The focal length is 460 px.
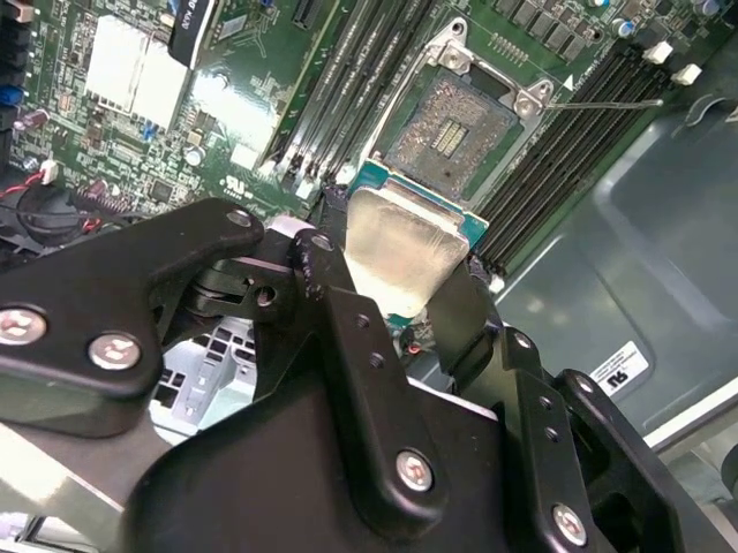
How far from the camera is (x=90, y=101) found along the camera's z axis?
0.245 meters

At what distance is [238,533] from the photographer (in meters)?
0.051

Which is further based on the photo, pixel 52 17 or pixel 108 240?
pixel 52 17

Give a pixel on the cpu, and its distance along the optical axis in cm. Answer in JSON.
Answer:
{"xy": [405, 237], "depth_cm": 14.5}

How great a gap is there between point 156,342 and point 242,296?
38 mm

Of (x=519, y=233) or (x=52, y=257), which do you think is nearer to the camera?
(x=52, y=257)

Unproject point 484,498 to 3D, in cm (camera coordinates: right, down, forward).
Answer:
(1.9, 3.5, 7.2)

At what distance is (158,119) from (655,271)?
0.261 metres

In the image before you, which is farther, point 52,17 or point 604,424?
point 52,17

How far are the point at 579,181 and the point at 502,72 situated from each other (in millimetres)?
81

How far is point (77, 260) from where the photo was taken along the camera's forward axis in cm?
7.0

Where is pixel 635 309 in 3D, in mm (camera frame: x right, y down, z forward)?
(124, 16, 209)

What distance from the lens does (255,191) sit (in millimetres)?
275

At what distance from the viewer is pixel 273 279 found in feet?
0.341

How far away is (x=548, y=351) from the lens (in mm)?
248

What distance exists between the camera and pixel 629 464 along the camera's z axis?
9.1 cm

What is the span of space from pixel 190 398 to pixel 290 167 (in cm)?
15.8

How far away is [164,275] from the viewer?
78mm
